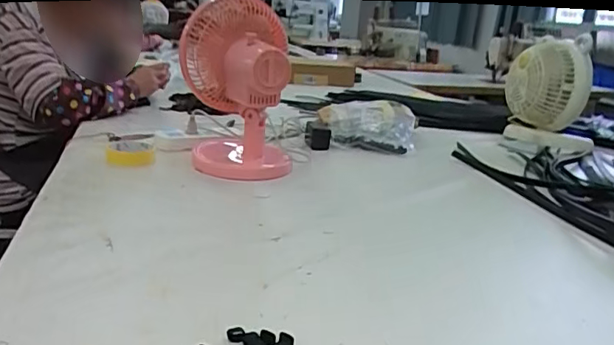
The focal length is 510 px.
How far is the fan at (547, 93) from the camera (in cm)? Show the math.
Endpoints: (547, 36), (548, 147)
True span ≈ 27.1 cm
Span in pixels = √((548 − 547)² + (147 − 36)²) = 111 px
Depth = focal length × true span / span in pixels = 510 × 27.1 / 111 = 124.5 cm
